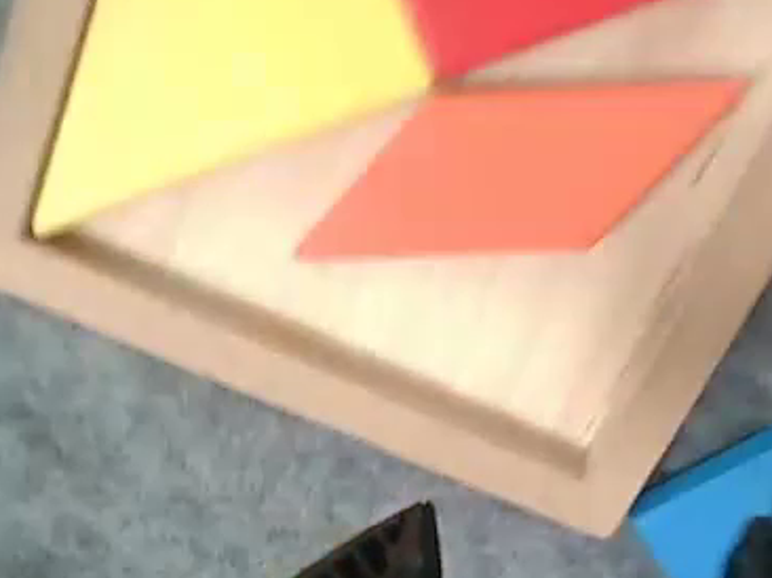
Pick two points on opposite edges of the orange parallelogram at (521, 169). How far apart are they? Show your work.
Physical span ~ 2.7 cm
Edge pixels: (519, 87), (524, 252)
Span in pixels = sqrt((524 - 519)**2 + (252 - 87)**2) = 165 px
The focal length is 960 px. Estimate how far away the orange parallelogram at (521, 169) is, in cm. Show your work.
Distance = focal length * physical span / span in pixels = 960 * 2.7 / 165 = 15.7 cm
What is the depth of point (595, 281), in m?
0.166
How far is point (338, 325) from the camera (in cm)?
17.0
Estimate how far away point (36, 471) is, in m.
0.185
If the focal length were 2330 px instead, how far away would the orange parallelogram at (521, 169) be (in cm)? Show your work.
Distance = focal length * physical span / span in pixels = 2330 * 2.7 / 165 = 38.1 cm
